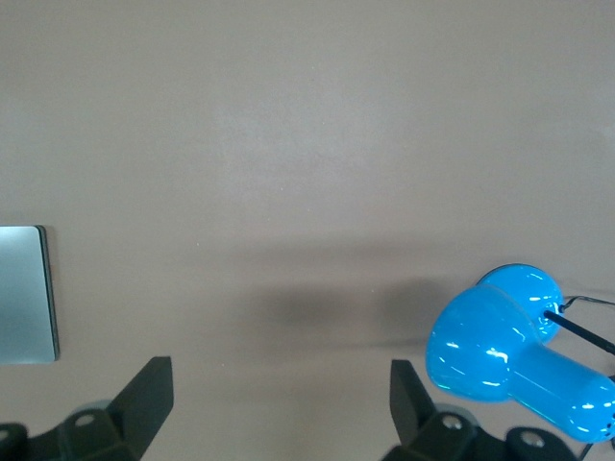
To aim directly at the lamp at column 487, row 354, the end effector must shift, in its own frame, down.
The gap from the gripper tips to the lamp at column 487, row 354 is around 8.8 in.
